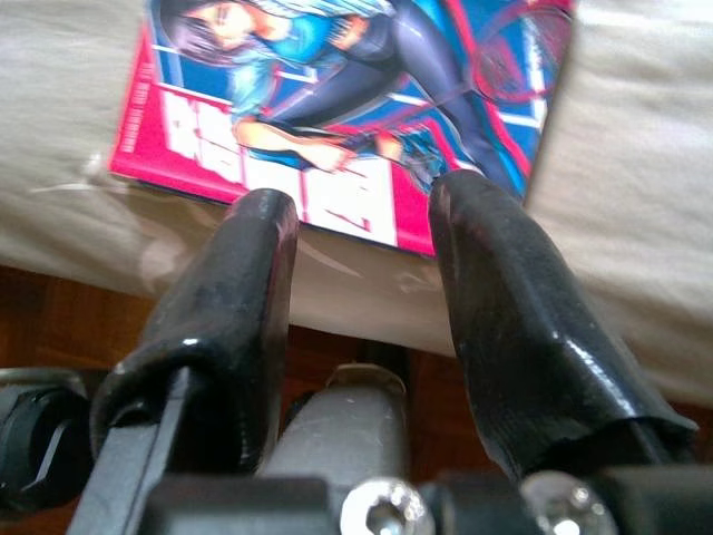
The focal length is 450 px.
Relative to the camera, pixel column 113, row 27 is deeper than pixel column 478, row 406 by 7 inches.
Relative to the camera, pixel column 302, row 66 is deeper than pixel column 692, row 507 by 7 inches.
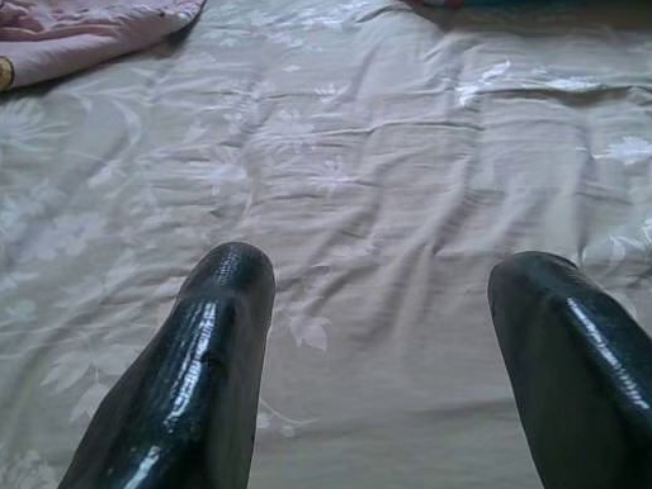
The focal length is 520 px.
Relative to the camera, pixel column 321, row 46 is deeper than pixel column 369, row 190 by 10 inches.
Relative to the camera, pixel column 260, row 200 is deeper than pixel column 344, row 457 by 8 inches.
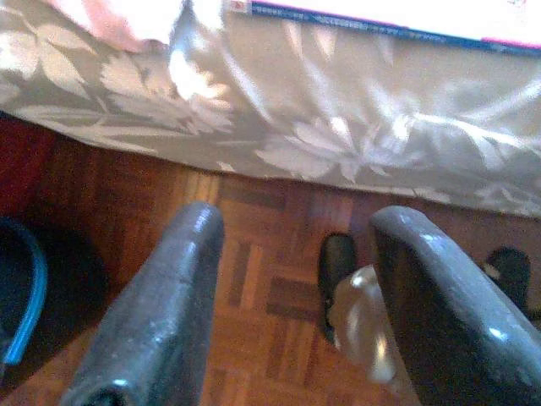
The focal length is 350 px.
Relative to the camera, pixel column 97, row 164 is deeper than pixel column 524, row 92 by 19 inches.
